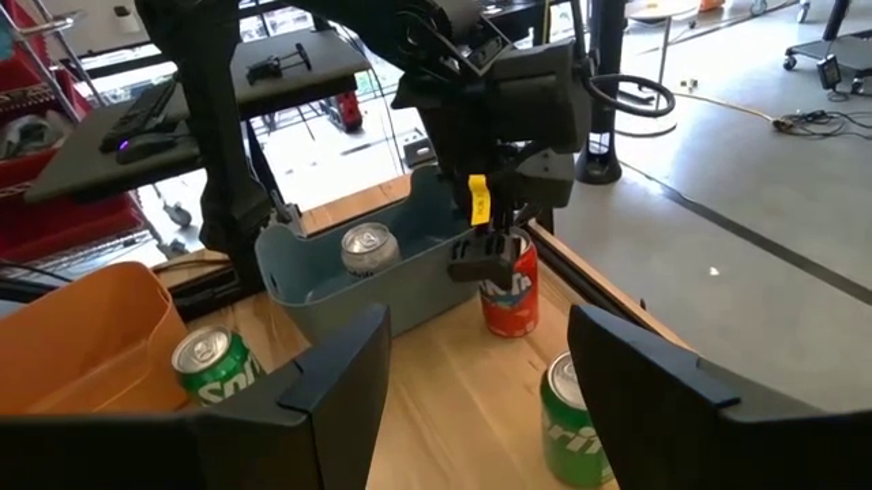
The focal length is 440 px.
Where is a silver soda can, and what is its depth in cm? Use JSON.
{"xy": [371, 247], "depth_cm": 50.6}
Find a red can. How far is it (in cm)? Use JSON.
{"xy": [510, 306], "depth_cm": 48.4}
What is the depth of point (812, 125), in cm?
236.9
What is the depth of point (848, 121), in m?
2.352
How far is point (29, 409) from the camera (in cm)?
52.1
